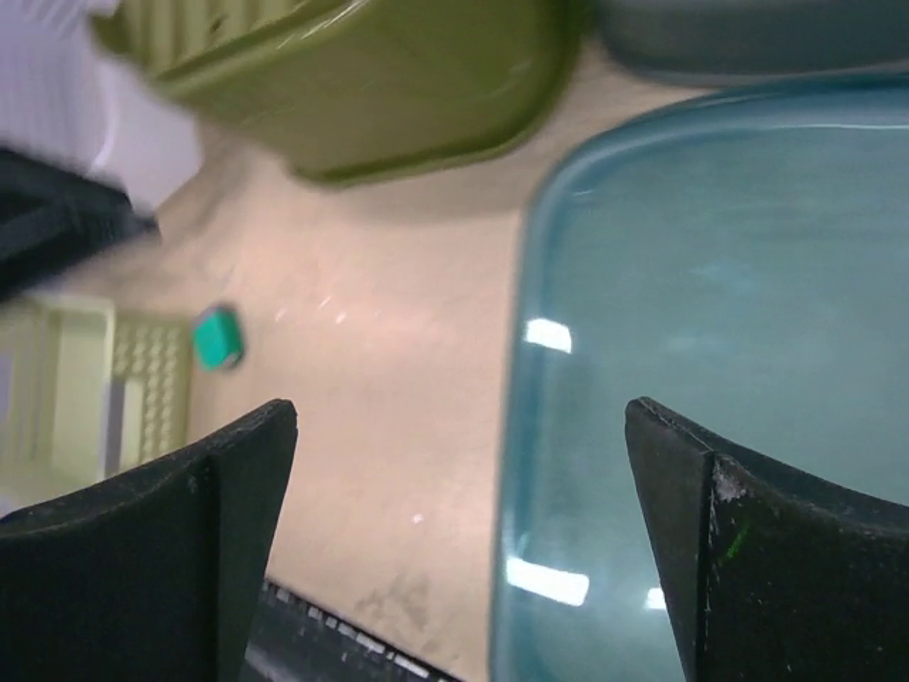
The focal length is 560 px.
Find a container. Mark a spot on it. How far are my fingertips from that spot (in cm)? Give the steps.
Where the fingertips would meet: pixel (459, 407), depth ≈ 15.0 cm
Container: pixel (361, 88), depth ≈ 30.4 cm
Forward = object depth − fingertip depth = 30.4 − 15.0 = 15.4 cm
Right of the fingertips ≈ -5.5 cm
Down from the fingertips ≈ -15.8 cm
Straight-line distance = √(forward² + right² + down²) = √(15.4² + (-5.5)² + (-15.8)²) = 22.7 cm
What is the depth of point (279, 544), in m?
0.47
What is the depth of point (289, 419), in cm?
14.4
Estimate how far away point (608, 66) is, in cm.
33.2
